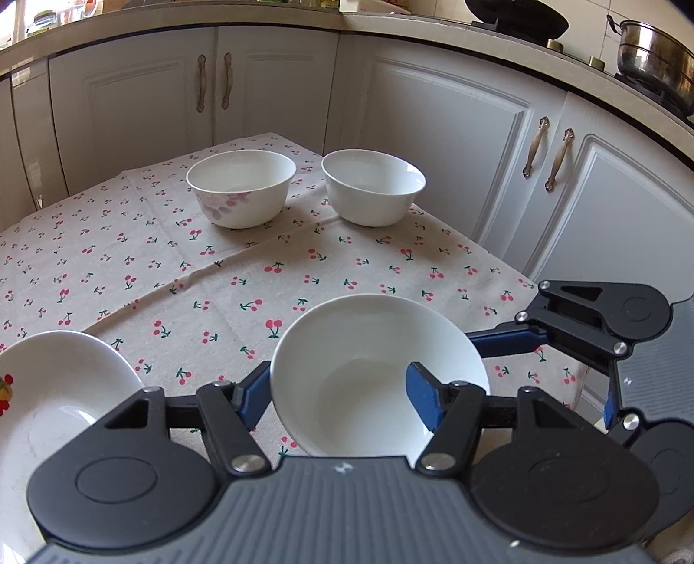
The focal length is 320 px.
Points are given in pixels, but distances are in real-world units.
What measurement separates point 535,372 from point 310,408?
0.609ft

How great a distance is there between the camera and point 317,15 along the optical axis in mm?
581

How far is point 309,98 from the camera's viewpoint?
805 millimetres

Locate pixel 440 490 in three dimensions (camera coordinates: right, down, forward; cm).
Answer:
(1.8, 3.7, 5.1)

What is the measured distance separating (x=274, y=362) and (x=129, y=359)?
0.132 m

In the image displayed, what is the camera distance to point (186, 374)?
189mm

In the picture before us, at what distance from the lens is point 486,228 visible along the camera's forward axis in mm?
705

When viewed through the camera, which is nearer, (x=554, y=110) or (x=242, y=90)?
(x=554, y=110)

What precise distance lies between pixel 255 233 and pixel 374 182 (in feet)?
0.501

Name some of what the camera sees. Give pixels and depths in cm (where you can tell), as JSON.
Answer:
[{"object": "cherry-print tablecloth", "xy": [174, 269], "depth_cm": 25.5}, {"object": "plain white shallow bowl", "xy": [369, 373], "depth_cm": 16.9}, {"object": "fruit-print plate", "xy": [57, 391]}, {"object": "flowered bowl", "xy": [241, 187]}, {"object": "plain deep bowl", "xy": [373, 185]}]

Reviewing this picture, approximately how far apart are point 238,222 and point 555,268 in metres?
0.641

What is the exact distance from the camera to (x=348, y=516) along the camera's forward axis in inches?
1.73

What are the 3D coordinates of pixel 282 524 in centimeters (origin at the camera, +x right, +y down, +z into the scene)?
(-1.0, 3.8, 4.2)

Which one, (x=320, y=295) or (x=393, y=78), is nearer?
(x=320, y=295)

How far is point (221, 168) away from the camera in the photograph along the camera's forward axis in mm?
320

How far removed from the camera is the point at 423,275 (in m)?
0.288

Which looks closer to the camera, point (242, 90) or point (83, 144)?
point (83, 144)

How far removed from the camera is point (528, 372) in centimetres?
22.0
